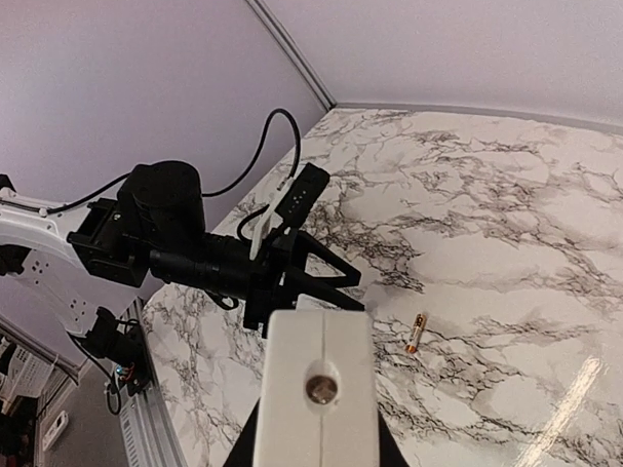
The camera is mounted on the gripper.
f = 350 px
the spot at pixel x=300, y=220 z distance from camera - 30.7 cm
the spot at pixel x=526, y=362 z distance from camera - 26.9 cm
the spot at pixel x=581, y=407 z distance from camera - 21.1 cm
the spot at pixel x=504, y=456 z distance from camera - 22.7 cm
